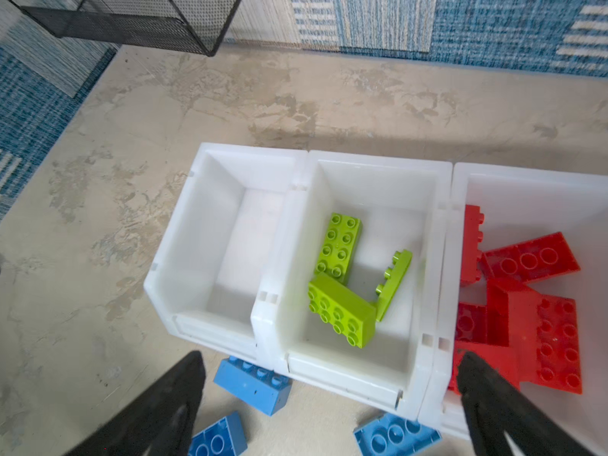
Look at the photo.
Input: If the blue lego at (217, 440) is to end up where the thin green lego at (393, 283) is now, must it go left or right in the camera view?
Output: right
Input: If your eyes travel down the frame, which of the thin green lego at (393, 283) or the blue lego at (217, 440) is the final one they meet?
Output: the blue lego
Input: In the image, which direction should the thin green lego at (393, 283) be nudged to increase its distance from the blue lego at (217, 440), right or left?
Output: right
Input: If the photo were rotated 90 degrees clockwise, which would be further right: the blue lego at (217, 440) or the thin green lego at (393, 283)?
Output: the thin green lego
